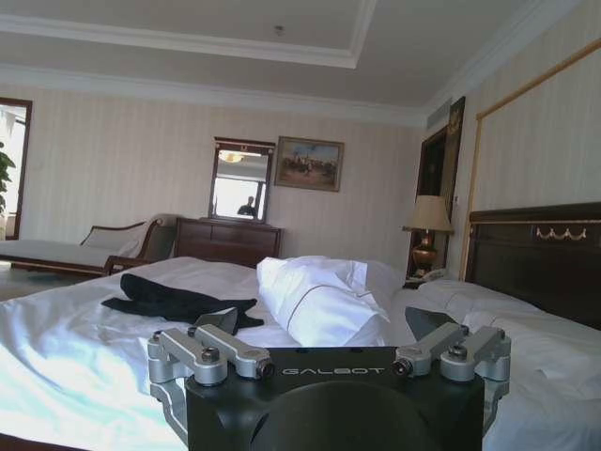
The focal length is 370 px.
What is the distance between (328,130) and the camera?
451.9 centimetres

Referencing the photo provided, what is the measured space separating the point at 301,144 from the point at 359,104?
2.780 feet

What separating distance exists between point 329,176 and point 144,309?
3552 millimetres

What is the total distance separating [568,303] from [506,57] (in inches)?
73.21

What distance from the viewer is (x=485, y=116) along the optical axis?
2859 mm

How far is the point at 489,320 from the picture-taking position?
1498mm

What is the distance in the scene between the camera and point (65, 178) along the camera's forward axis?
4.569 m

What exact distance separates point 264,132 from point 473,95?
2379 millimetres

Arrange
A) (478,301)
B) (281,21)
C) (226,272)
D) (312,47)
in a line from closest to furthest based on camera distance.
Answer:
(478,301), (226,272), (281,21), (312,47)

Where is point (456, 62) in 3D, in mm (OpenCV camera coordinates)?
(1356, -1471, 3215)

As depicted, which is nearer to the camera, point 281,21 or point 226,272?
point 226,272

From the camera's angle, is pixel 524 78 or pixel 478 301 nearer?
pixel 478 301

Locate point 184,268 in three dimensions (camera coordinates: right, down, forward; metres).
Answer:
(-0.683, 0.219, 2.159)

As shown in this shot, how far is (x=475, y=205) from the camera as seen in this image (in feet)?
9.382

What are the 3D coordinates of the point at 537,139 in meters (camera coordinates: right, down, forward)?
(1.380, -0.534, 2.149)

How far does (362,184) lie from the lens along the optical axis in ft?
14.848

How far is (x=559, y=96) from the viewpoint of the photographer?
2.002m

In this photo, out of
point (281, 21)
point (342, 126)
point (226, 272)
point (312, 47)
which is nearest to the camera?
point (226, 272)

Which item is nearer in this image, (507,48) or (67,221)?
(507,48)

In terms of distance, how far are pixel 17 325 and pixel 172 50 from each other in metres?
3.326

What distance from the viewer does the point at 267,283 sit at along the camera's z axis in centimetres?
115.6

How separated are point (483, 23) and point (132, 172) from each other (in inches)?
156.36

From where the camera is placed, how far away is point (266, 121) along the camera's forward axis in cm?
452.8
